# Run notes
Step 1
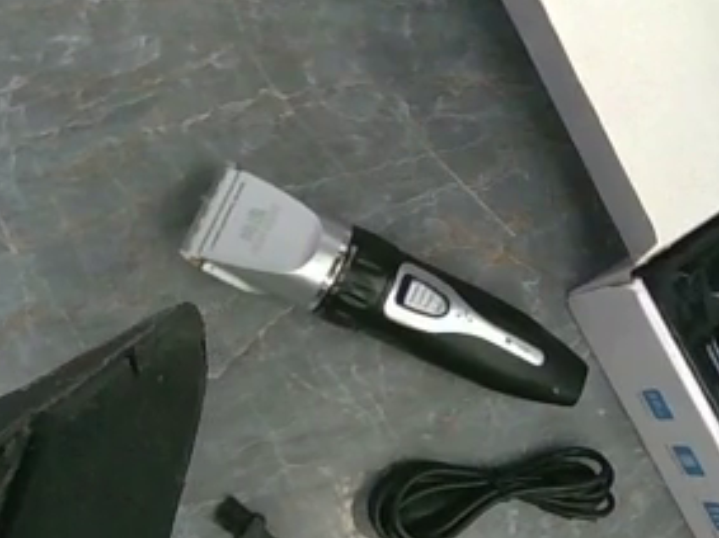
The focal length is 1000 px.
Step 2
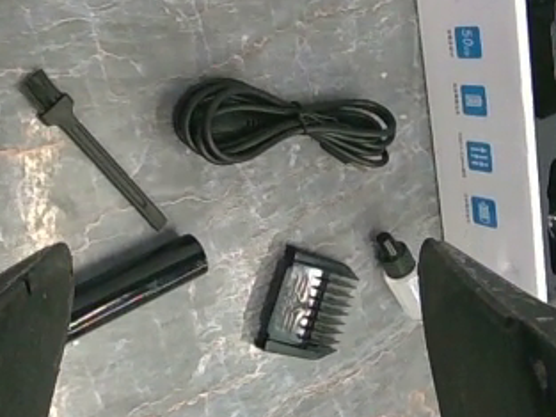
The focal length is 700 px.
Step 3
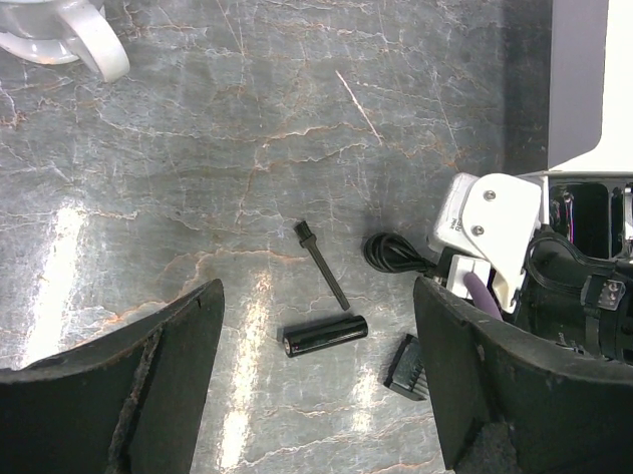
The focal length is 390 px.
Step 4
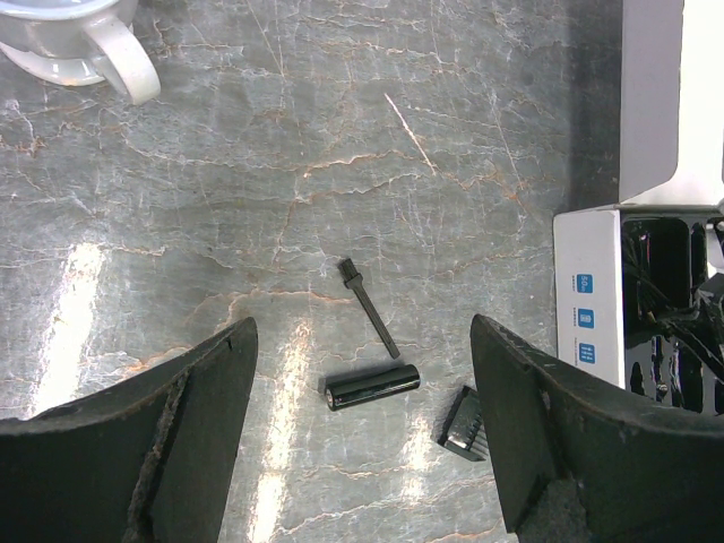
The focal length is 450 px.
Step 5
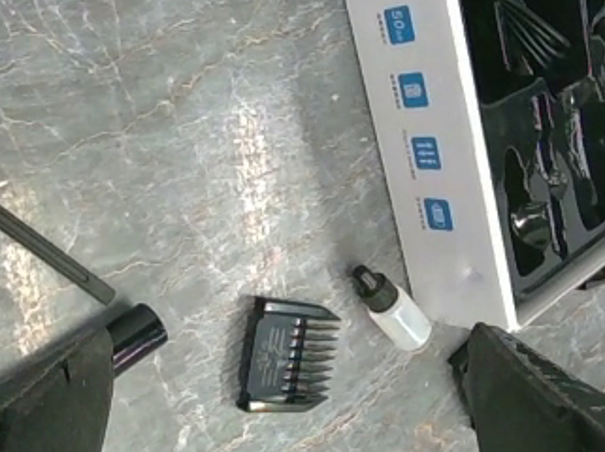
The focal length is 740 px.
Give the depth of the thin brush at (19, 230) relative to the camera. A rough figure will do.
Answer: 0.25 m
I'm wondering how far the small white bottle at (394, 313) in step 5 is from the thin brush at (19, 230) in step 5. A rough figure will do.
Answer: 0.18 m
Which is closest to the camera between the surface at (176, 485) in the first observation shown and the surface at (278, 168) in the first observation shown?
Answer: the surface at (176, 485) in the first observation shown
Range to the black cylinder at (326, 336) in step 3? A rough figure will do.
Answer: 0.30 m
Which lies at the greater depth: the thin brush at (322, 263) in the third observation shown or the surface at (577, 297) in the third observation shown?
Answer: the thin brush at (322, 263) in the third observation shown
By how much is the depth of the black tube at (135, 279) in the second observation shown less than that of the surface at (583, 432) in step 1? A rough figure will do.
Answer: 0.19 m
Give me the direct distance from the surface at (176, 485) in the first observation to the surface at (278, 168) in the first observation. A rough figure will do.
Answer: 0.31 m
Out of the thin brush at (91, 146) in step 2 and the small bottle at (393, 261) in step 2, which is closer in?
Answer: the thin brush
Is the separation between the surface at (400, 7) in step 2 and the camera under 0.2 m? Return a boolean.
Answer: false
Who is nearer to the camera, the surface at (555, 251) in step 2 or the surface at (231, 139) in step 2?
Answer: the surface at (231, 139) in step 2
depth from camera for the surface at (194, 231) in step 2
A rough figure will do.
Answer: 0.30 m
